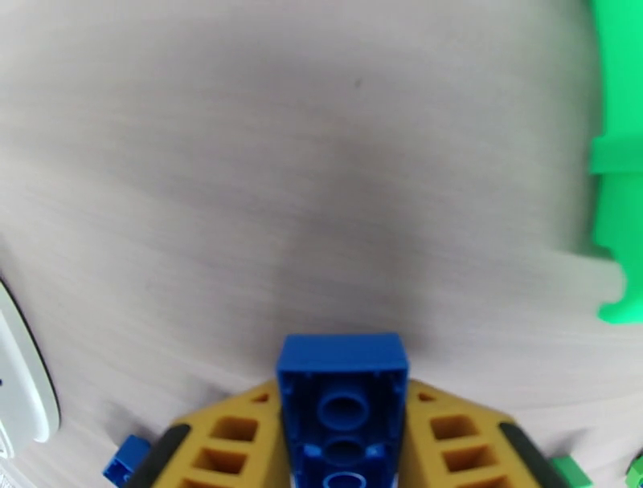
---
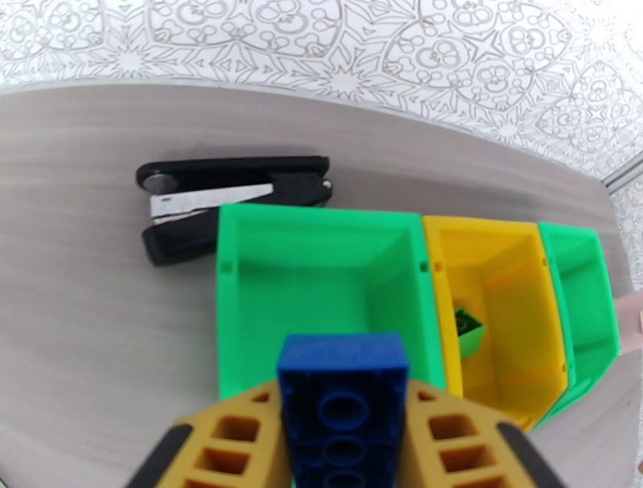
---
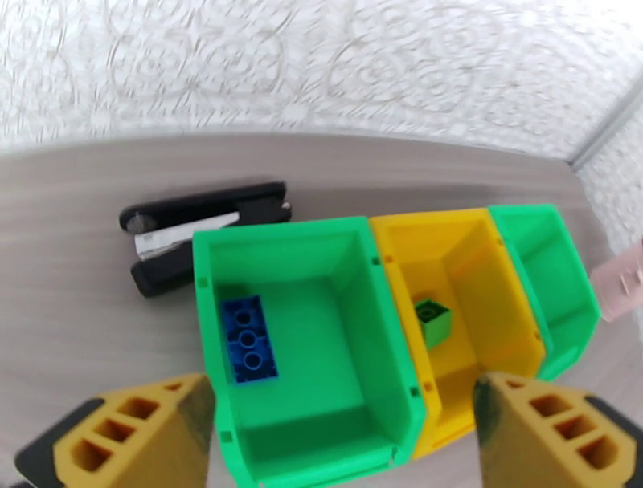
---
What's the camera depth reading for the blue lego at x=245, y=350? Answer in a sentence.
I'd say 22.2 centimeters.
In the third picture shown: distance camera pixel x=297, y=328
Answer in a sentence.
I'd estimate 26.1 centimeters.
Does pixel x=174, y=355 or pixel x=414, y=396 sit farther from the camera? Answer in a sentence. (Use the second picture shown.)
That would be pixel x=174, y=355.
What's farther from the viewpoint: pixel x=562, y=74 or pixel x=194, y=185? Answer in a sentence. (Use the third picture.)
It would be pixel x=562, y=74.
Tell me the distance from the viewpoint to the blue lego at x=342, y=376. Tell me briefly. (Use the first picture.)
Depth: 7.4 centimeters.
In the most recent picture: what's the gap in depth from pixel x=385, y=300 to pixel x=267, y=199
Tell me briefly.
Looks like 7.4 centimeters.
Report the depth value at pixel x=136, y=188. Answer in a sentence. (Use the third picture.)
The depth is 28.1 centimeters.
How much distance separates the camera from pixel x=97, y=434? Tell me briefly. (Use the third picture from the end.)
Somewhere near 11.4 centimeters.
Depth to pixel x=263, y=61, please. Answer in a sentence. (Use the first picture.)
It's about 9.5 centimeters away.
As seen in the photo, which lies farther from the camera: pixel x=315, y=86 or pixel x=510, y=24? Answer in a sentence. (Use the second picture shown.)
My answer is pixel x=315, y=86.
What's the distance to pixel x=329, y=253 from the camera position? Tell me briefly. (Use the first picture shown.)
Depth: 10.3 centimeters.
